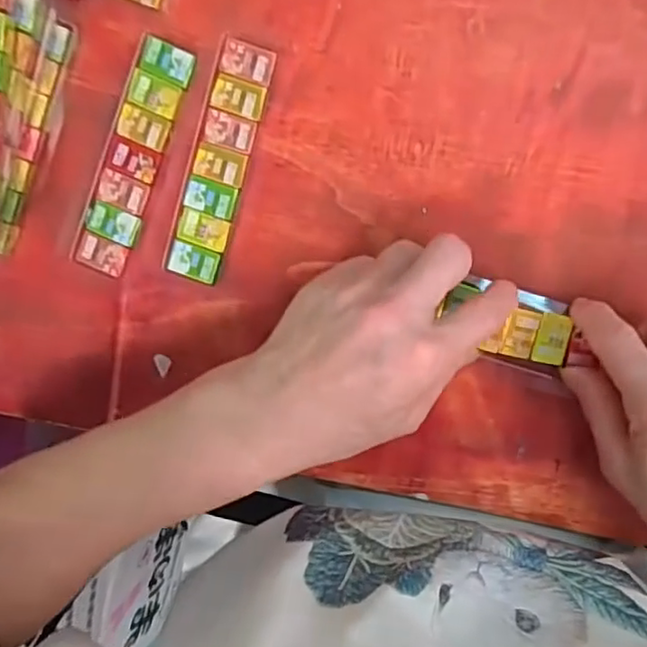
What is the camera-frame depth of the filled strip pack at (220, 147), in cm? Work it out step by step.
Edge pixels: (252, 44), (188, 278)
Actual span across the view ≈ 12.5 cm
Apparent span = sqrt((252 - 188)^2 + (278 - 44)^2) = 243 px
Focal length ≈ 630 px
Distance from the camera = focal length * actual span / apparent span = 630 * 12.5 / 243 = 32.4 cm
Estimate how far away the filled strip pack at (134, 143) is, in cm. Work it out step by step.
Edge pixels: (172, 42), (96, 270)
Actual span across the view ≈ 12.3 cm
Apparent span = sqrt((172 - 96)^2 + (270 - 42)^2) = 240 px
Distance from the camera = focal length * actual span / apparent span = 630 * 12.3 / 240 = 32.3 cm
